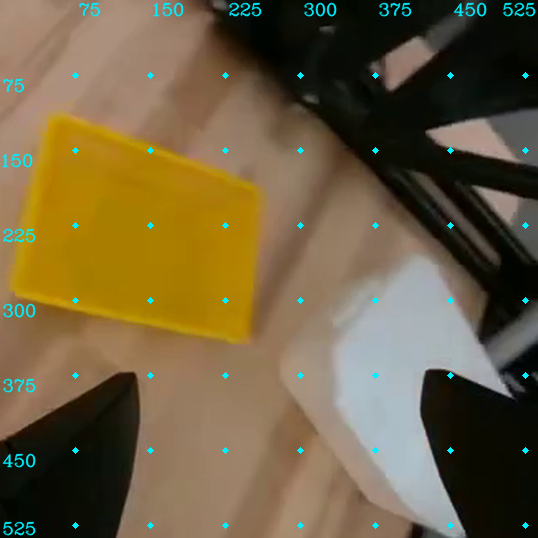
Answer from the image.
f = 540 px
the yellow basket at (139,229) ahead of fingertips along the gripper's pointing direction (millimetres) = 295
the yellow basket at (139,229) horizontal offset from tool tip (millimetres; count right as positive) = -79
